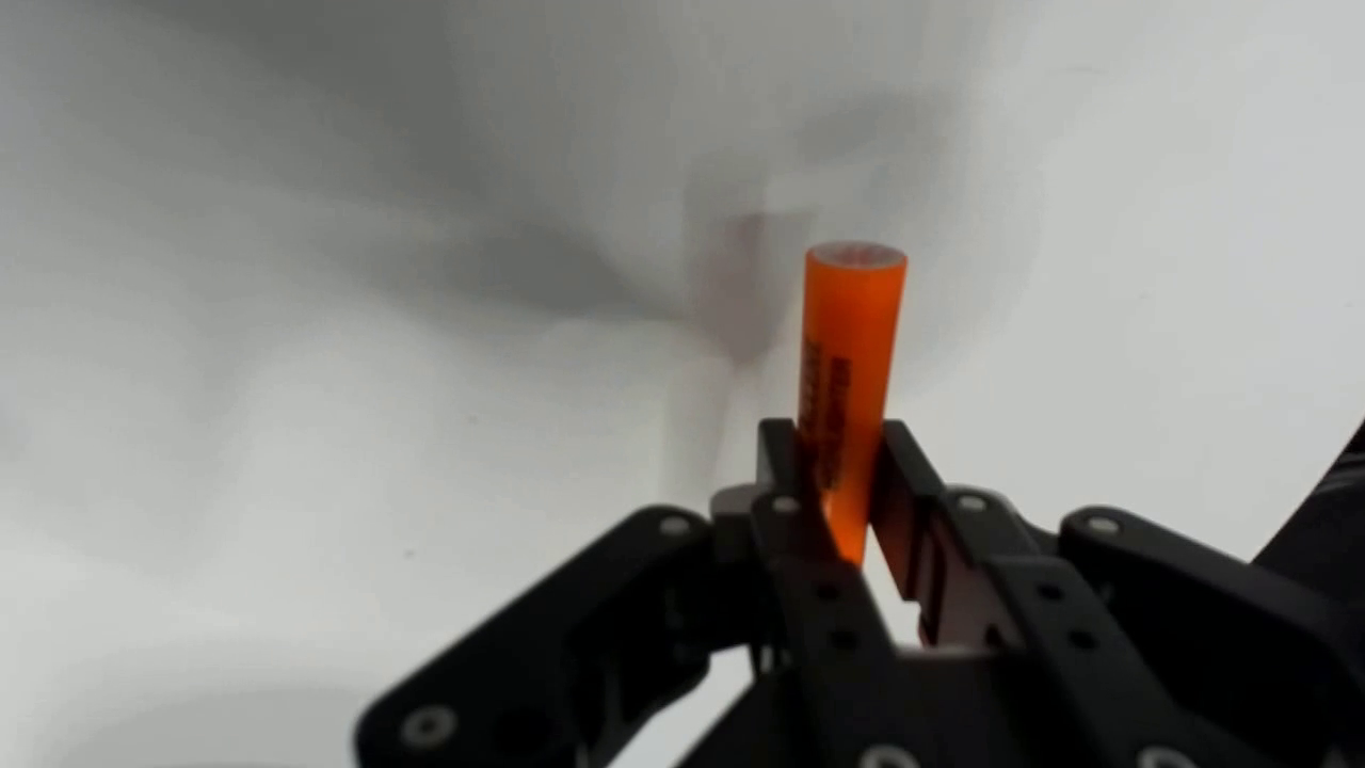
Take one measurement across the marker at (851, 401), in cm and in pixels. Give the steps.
Actual size: about 1.6 cm
Edges: (800, 395), (884, 406)
Apparent size = sqrt((884 - 800)^2 + (406 - 395)^2) = 85 px
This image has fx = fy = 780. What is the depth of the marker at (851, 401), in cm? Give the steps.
Distance from the camera = focal length * actual size / apparent size = 780 * 1.6 / 85 = 14.7 cm
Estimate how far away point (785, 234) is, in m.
0.185
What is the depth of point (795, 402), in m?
0.220
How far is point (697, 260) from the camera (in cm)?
18.5
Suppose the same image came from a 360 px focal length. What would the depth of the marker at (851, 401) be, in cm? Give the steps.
Distance from the camera = focal length * actual size / apparent size = 360 * 1.6 / 85 = 6.8 cm
